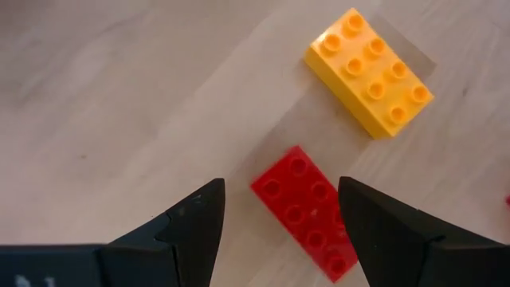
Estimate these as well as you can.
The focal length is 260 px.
the yellow block at (351,59) end-to-end length (millimeters) = 60
